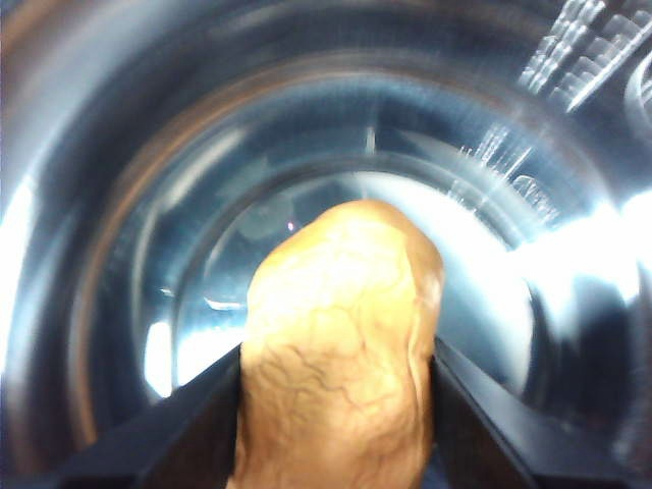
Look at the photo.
- camera-to-pixel 211,233 distance (mm): 173
- depth to pixel 418,14 (mm): 124
- pixel 141,23 camera range (mm): 123
- measured depth of pixel 260,406 (mm): 101
